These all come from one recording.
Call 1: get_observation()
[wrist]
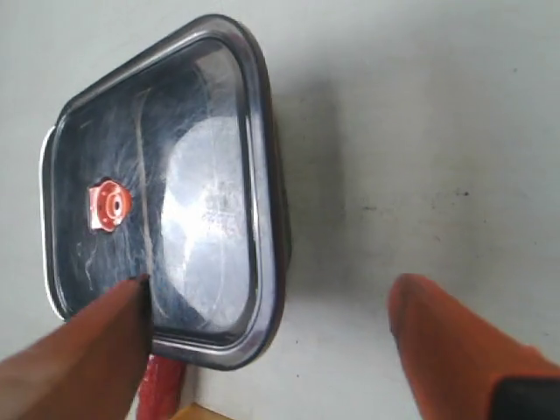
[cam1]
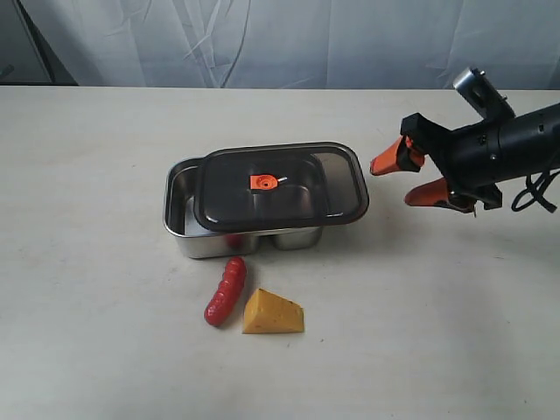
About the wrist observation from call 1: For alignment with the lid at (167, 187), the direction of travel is left.
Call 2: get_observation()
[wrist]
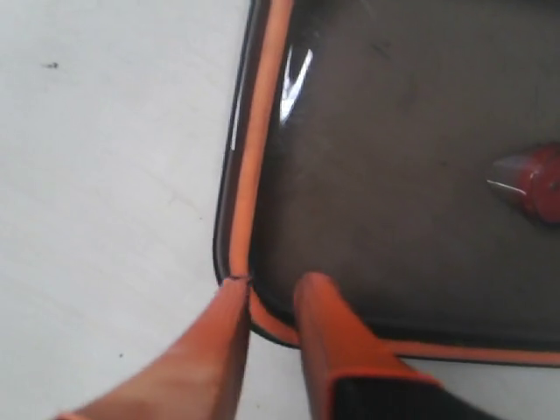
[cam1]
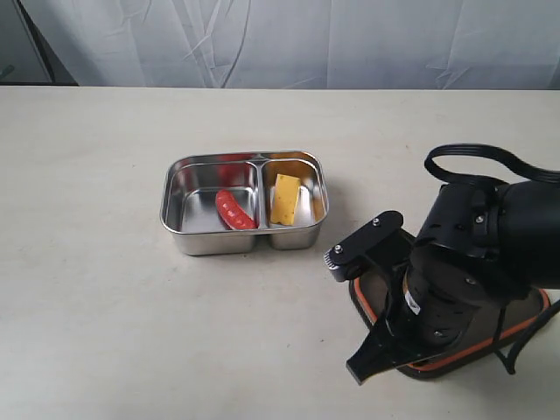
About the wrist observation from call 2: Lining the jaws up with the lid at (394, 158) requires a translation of 4.5 centimetres to the right and 2.7 centimetres up.
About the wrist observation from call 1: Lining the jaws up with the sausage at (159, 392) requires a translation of 8.4 centimetres to the left and 17.3 centimetres down.
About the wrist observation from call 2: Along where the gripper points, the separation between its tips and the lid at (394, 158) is 5.6 centimetres.
